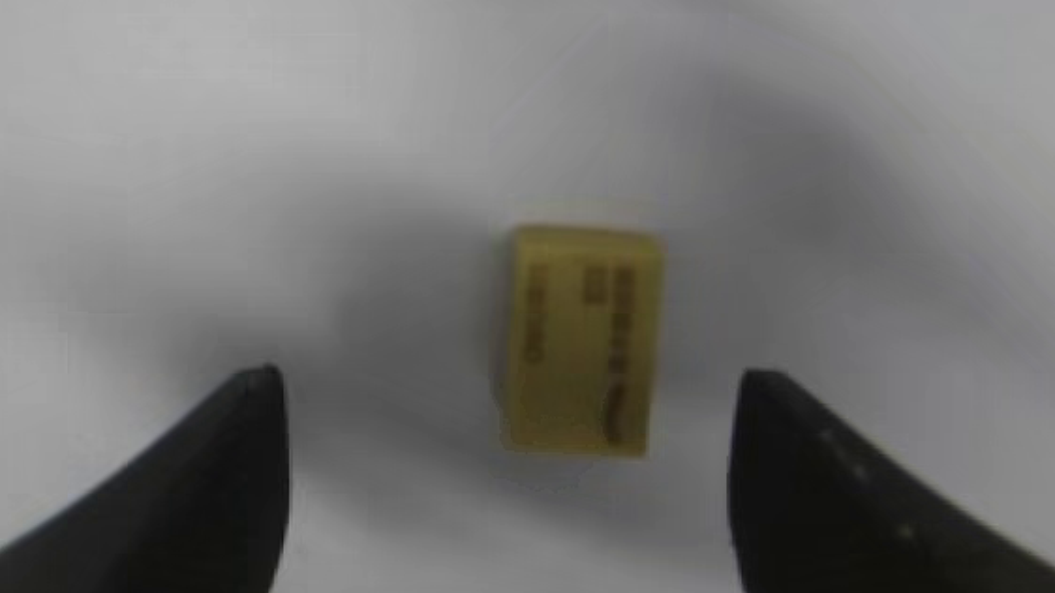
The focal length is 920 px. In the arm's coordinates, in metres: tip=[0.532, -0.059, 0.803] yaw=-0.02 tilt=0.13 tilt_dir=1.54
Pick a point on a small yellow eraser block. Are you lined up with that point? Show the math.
Small yellow eraser block: pixel (586, 284)
Spot straight below the gripper: (507, 398)
Error right in the picture ≈ 0.011 m
Error up in the picture ≈ 0.018 m
Picture right, in the arm's axes = (cos(yaw), sin(yaw)) = (cos(-0.02), sin(-0.02)) = (1.000, -0.020)
Picture up, in the arm's axes = (-sin(yaw), cos(yaw)) = (0.020, 1.000)
Move = error right × picture right + error up × picture up = 0.011 × (1.000, -0.020) + 0.018 × (0.020, 1.000) = (0.011, 0.018) m
New position = tip + move = (0.532, -0.059) + (0.011, 0.018) = (0.543, -0.041) m
Distance to move = √(0.011² + 0.018²) = 0.021 m
Lined up (within 0.02 m)? 0.021 ≥ 0.02, so no
